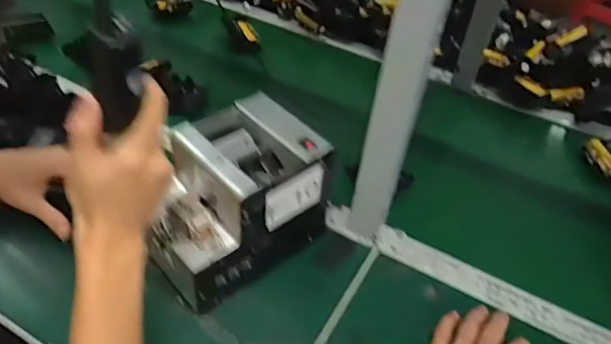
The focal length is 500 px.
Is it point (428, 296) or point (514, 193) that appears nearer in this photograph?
point (428, 296)

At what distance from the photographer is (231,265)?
20.20 inches

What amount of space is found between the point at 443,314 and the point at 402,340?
0.06 metres

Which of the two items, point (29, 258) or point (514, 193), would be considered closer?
point (29, 258)

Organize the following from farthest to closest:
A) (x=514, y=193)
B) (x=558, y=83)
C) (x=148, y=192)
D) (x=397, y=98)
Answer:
(x=558, y=83) → (x=514, y=193) → (x=397, y=98) → (x=148, y=192)

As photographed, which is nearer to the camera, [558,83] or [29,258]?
[29,258]

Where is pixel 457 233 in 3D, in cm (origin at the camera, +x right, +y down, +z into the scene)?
(21.5, 8.7, 70.5)

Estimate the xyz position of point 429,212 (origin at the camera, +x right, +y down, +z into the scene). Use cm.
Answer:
(17.8, 5.8, 72.0)

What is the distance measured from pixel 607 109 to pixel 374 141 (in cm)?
55.5

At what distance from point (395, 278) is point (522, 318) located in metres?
0.15

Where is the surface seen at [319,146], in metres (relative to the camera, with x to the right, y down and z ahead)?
(0.015, -0.027, 0.523)

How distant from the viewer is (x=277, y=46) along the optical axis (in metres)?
1.10

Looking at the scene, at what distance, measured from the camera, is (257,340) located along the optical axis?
518 mm

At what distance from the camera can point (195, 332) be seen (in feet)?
1.69

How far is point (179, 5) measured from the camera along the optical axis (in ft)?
3.33

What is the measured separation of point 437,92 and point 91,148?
2.367ft

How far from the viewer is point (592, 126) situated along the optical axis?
83.6 cm

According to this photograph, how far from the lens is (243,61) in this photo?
958mm

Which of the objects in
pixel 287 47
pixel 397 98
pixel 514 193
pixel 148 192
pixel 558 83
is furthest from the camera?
pixel 287 47

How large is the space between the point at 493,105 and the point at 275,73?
1.579 feet

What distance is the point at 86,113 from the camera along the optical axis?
381 mm

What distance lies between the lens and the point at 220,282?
1.677 ft

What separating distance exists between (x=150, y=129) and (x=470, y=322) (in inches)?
15.17
